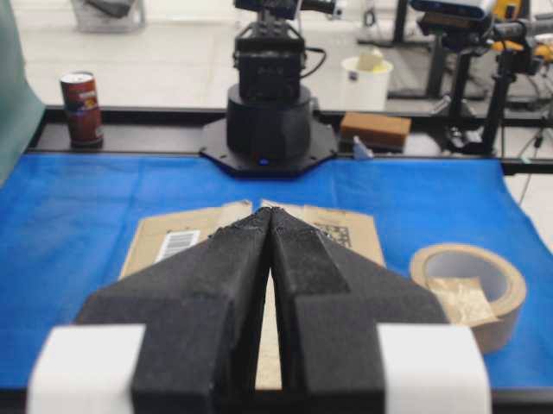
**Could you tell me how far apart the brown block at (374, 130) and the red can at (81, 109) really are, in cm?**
45.5cm

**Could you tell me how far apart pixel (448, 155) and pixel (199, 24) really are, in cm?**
391.7cm

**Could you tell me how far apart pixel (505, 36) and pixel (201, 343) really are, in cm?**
78.6cm

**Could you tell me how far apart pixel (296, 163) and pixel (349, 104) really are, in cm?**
226.6cm

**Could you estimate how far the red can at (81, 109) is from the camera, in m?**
0.843m

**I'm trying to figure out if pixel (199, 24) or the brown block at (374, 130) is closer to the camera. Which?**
The brown block at (374, 130)

